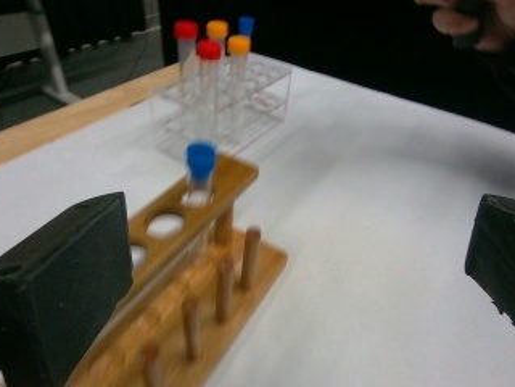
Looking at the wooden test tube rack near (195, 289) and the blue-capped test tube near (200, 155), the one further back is the wooden test tube rack.
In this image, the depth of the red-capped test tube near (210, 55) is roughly 299 mm.
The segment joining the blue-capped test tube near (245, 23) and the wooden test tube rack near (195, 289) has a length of 309 mm.
